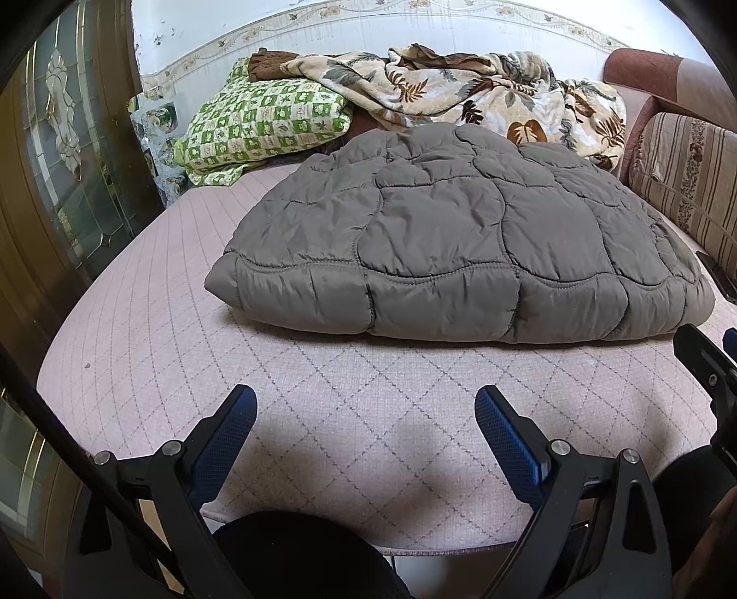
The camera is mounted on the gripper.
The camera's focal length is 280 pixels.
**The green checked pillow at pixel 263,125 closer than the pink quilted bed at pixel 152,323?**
No.

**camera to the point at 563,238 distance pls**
6 inches.

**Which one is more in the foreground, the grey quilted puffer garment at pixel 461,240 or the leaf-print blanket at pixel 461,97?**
The grey quilted puffer garment.

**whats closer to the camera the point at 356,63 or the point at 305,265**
The point at 305,265.

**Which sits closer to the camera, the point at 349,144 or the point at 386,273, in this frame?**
The point at 386,273.

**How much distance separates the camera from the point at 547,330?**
7 inches.

